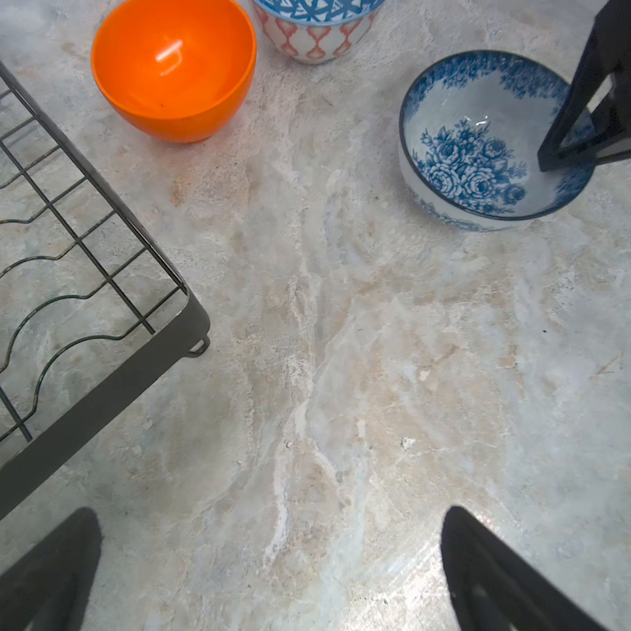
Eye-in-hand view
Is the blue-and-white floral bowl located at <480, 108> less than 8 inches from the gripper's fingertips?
No.
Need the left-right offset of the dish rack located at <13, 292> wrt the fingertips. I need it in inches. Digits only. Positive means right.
-7.2
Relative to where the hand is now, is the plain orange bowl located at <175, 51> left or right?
left
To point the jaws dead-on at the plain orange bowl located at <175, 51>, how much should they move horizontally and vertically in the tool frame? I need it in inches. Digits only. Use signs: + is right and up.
(-2.7, 5.6)
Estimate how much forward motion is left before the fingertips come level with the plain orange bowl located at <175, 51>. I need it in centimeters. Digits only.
26.5
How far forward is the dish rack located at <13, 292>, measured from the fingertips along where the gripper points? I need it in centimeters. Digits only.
17.8
